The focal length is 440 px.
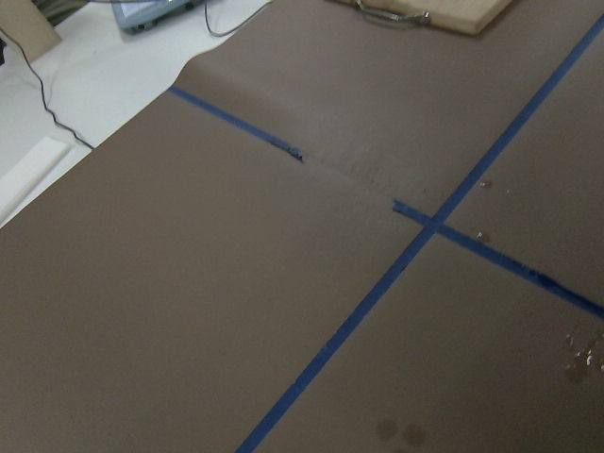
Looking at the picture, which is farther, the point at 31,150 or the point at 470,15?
the point at 31,150

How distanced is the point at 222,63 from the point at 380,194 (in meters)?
0.31

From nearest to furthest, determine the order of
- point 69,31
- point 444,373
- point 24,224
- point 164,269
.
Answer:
point 444,373 → point 164,269 → point 24,224 → point 69,31

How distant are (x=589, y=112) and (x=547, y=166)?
69 millimetres

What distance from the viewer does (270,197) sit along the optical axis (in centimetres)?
42.1

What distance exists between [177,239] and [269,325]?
5.43 inches

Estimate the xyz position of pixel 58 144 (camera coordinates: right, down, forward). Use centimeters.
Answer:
(-41.5, -14.3, 74.3)

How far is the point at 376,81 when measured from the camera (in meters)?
0.47

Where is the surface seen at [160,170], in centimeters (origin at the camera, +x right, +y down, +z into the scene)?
(-15.7, -6.5, 48.6)

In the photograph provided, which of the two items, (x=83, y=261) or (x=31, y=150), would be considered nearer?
(x=83, y=261)

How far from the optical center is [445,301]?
0.32 metres

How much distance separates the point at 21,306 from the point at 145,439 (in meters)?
0.21

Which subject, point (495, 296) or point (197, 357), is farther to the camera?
point (197, 357)

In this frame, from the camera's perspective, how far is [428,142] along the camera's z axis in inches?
15.91

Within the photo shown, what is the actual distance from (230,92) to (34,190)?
39.5 centimetres

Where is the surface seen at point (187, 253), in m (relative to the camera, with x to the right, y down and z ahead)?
(-0.108, 0.023, 0.412)

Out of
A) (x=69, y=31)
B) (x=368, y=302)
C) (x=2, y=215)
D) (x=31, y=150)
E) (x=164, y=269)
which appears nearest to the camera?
(x=368, y=302)

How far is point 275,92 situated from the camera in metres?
0.51

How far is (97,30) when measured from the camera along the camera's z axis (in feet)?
3.16

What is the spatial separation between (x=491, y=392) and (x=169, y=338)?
248 mm

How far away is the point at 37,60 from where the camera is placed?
96.7cm

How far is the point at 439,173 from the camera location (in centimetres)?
38.3

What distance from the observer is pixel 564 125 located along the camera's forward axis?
1.225 ft
